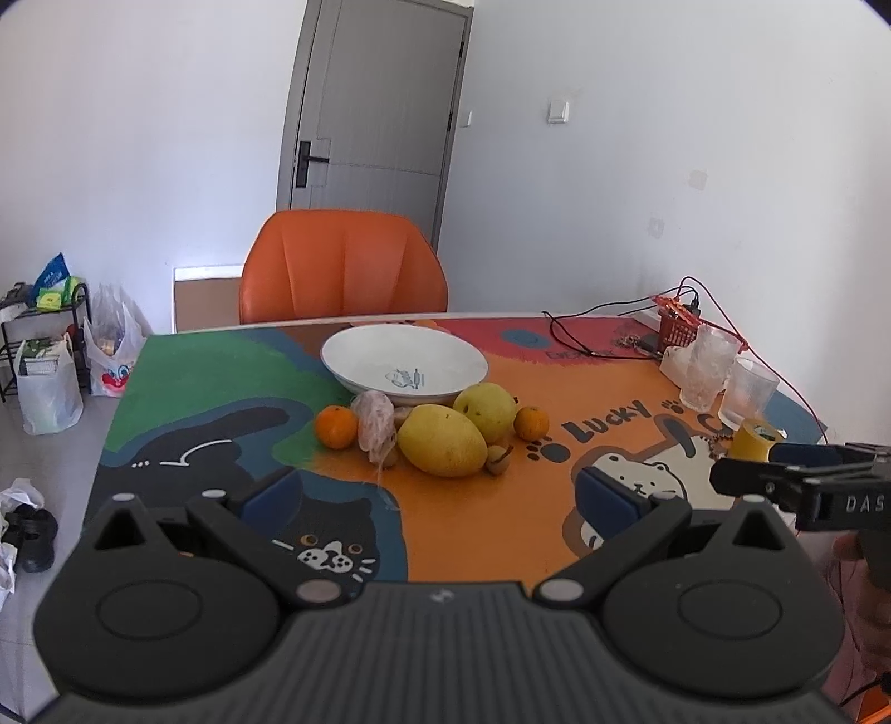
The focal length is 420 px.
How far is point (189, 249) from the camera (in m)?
1.628
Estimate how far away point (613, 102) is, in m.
1.059
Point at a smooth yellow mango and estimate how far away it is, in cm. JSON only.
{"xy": [441, 440], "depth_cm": 34.1}
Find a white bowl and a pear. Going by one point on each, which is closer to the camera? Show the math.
White bowl: at (405, 365), depth ≈ 54.6 cm
Pear: at (485, 411), depth ≈ 38.9 cm
Comparison: 38.9 < 54.6
Answer: pear
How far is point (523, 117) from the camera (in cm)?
145.9
